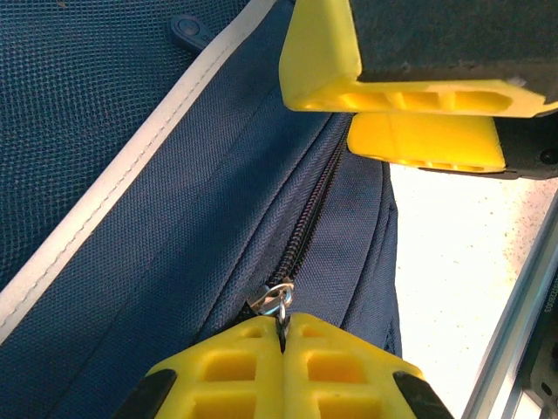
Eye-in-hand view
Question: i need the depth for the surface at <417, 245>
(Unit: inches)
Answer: ~11.3 inches

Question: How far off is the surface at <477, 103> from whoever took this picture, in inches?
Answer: ~2.8 inches

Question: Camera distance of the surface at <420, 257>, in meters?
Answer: ~0.284 meters

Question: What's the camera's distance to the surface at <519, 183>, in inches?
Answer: ~14.1 inches

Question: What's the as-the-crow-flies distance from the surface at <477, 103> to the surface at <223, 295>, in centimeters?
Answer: ~7.4 centimeters

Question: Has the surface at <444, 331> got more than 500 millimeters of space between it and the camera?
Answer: no

